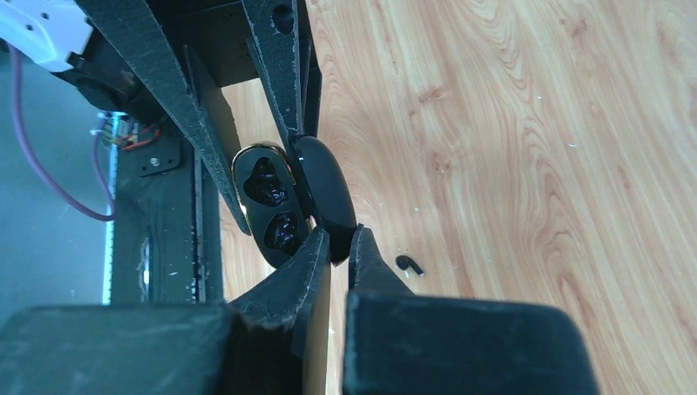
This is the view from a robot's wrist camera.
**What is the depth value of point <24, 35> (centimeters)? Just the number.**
35.4

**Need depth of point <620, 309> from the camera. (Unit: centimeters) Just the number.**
33.5

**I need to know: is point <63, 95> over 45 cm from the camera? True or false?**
True

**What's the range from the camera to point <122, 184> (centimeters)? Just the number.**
50.9

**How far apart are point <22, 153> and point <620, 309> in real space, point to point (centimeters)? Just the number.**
81.0

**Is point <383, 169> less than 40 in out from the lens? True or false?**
True

